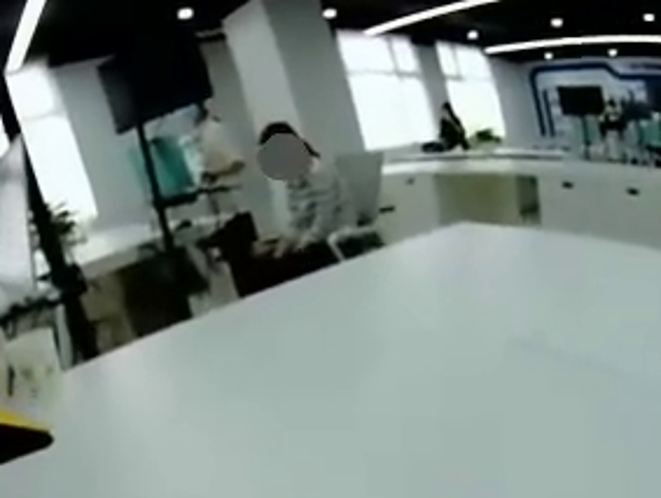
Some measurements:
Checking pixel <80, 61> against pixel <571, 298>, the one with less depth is pixel <571, 298>.
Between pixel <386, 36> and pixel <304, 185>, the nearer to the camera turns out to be pixel <304, 185>.
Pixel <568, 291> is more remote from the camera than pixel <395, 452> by 12.4 inches.
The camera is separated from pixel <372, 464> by 13.3 inches.
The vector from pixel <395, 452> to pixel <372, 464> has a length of 0.9 inches.
